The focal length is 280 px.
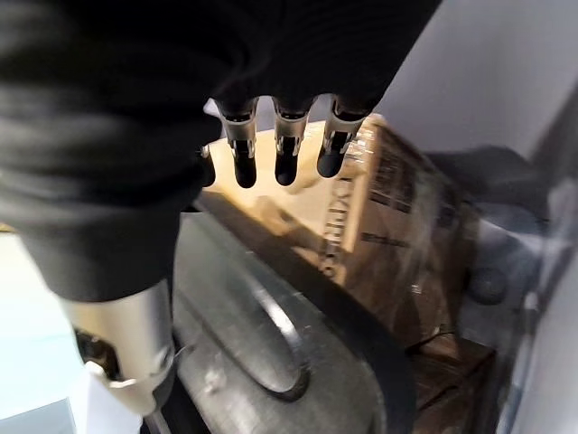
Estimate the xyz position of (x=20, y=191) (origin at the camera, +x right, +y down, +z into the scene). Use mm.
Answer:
(-44, -7, 49)

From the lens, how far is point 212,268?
19.4cm

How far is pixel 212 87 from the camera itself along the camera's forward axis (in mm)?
56

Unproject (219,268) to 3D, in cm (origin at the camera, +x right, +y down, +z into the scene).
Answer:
(-3.7, 2.5, 18.9)

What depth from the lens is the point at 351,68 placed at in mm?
74

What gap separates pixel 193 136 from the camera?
57 millimetres

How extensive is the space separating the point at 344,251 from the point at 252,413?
120 mm

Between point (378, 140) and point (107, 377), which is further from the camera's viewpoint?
point (378, 140)

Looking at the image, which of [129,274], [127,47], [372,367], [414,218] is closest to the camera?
[127,47]

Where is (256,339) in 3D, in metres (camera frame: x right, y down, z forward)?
(-0.012, 0.066, 0.174)

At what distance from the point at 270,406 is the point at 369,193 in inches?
5.97

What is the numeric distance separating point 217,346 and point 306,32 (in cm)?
19.5

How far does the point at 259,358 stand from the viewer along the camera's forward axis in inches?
6.85

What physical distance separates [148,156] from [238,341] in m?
0.159

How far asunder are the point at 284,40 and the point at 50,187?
0.054 metres

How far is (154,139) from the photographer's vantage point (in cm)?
5.0

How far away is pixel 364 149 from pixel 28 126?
189mm

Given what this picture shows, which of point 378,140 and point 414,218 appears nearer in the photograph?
point 378,140

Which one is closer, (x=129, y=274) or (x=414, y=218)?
(x=129, y=274)

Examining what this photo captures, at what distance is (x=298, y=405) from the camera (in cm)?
15.7

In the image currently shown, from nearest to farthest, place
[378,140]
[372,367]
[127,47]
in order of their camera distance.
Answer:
[127,47], [372,367], [378,140]

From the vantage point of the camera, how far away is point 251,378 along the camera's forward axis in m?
0.181

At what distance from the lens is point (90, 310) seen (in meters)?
0.064
